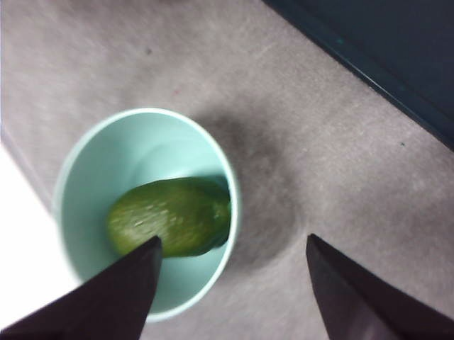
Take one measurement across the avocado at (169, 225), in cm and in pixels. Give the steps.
Physical span: about 4.7 cm
Endpoints: (166, 179), (171, 257)
Span in the image = sqrt((171 - 166)^2 + (257 - 179)^2) = 78 px
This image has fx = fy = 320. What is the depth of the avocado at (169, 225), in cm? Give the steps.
Distance = focal length * physical span / span in the image = 320 * 4.7 / 78 = 19.3 cm
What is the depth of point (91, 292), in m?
0.082
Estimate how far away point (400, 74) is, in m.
0.193
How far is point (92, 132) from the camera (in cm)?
19.6
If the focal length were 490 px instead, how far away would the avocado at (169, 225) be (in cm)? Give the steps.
Distance = focal length * physical span / span in the image = 490 * 4.7 / 78 = 29.5 cm
